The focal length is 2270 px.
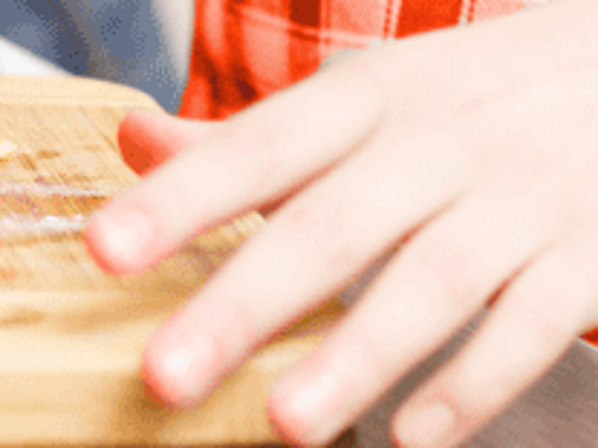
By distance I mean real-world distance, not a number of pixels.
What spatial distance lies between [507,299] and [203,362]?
10 centimetres

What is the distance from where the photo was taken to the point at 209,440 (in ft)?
1.94

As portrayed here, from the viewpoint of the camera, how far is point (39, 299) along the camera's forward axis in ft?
2.03

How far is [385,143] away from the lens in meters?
0.63

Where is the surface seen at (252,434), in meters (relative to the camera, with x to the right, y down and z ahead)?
(-0.01, 0.05, 0.59)

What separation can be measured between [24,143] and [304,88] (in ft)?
0.66

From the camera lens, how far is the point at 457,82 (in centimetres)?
65

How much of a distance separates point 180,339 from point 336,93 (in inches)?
3.9

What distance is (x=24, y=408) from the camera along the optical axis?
22.3 inches

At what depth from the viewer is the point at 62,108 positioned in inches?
33.7

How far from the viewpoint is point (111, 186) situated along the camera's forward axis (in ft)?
2.49

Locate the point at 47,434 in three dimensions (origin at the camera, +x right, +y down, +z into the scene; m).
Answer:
(-0.06, 0.05, 0.57)

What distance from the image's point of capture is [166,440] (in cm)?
59

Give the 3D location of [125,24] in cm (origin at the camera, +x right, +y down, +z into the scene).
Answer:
(-15, -17, 196)

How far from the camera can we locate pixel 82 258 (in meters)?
0.66
